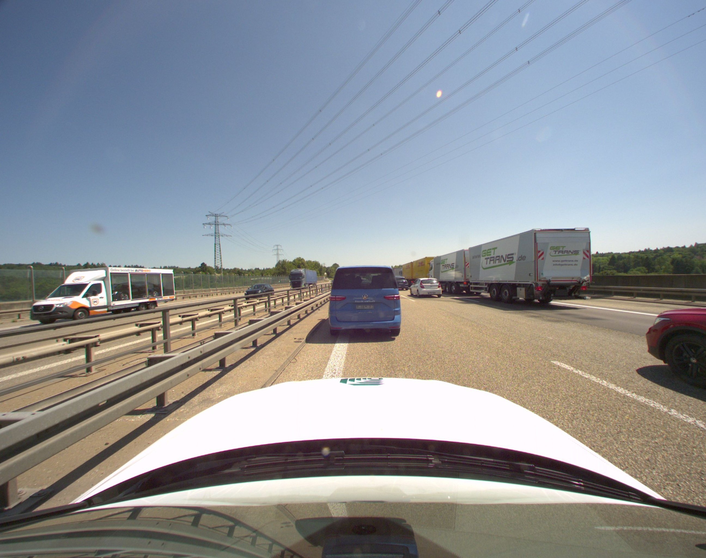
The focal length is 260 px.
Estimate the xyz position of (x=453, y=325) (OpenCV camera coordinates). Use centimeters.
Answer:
(297, 148, 824)

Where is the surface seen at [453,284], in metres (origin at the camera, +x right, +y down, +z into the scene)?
(8.41, 0.63, 23.22)

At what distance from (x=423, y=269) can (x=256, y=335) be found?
31.1 meters

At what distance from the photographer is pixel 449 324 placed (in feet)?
27.6

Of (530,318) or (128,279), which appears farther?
(128,279)

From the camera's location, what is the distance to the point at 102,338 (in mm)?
4443

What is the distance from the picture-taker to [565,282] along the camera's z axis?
40.0 feet

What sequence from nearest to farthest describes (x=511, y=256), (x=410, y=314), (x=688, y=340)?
(x=688, y=340) < (x=410, y=314) < (x=511, y=256)

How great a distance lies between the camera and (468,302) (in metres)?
15.4

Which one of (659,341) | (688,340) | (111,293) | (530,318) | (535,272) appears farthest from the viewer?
(111,293)

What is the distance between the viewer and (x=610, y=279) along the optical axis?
58.8 feet

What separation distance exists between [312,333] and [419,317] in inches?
175

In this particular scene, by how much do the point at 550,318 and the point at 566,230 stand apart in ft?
17.6

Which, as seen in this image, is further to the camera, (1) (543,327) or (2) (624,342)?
(1) (543,327)

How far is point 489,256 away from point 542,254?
14.1 feet

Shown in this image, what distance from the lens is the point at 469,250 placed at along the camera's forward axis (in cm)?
1926

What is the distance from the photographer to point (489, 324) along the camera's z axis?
8463 mm

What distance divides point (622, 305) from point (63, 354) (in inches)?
752

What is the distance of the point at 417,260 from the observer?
123ft

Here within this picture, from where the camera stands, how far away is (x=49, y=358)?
13.3 ft

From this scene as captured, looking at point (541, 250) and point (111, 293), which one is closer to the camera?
point (541, 250)

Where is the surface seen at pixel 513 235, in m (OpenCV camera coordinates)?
(8.07, -2.16, 13.70)

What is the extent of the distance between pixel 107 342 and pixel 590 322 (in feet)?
40.8
